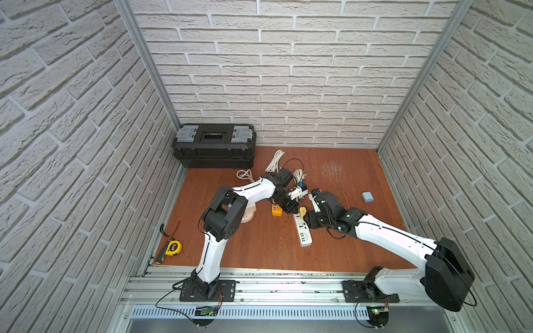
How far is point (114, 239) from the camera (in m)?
0.698
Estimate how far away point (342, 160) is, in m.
1.186
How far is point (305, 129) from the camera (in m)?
1.169
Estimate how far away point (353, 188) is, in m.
1.058
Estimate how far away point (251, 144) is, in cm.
103.3
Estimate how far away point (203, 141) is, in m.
1.018
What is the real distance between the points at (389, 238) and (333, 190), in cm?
55.1
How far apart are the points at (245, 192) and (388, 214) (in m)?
0.753
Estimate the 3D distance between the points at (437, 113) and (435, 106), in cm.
3.9
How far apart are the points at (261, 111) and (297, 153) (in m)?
0.333
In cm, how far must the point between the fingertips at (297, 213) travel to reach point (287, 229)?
8.5
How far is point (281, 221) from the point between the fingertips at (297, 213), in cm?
8.6
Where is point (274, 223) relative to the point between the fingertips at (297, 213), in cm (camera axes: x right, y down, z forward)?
-10.9, 4.8, 0.5
